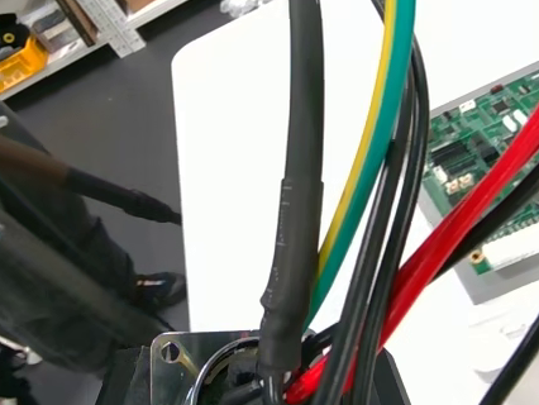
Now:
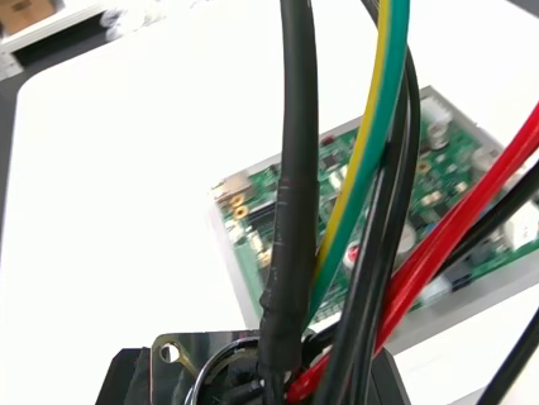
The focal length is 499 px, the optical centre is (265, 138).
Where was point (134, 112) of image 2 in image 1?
[278, 77]
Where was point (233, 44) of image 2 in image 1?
[366, 10]
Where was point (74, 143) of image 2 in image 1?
[226, 107]
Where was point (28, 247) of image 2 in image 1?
[200, 196]
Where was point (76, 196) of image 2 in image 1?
[236, 153]
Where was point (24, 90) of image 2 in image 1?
[173, 62]
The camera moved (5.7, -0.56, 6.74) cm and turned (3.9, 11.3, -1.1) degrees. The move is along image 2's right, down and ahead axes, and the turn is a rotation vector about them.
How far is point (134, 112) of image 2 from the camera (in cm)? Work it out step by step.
Same point in image 1: (278, 77)
Lens distortion: small
Without the rotation = (278, 77) rotated by (-3.9, -11.3, 1.1) degrees = (180, 110)
Disparity in x = 180 - 134 = 46 px
Pixels from centre = 180 - 265 = -85 px
Depth = (focal length * move right - pixels from centre * move ahead) / disparity = (499 * 5.7 - (-85) * 6.74) / 46 = (2844.3 - (-572.9)) / 46 = 3417.2 / 46 = 74.3 cm
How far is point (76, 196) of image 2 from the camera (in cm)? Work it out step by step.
Same point in image 1: (236, 153)
Lens distortion: small
Without the rotation = (236, 153) rotated by (-3.9, -11.3, 1.1) degrees = (134, 187)
Disparity in x = 134 - 76 = 58 px
Pixels from centre = 134 - 265 = -131 px
Depth = (focal length * move right - pixels from centre * move ahead) / disparity = (499 * 5.7 - (-131) * 6.74) / 58 = (2844.3 - (-882.94)) / 58 = 3727.24 / 58 = 64.3 cm
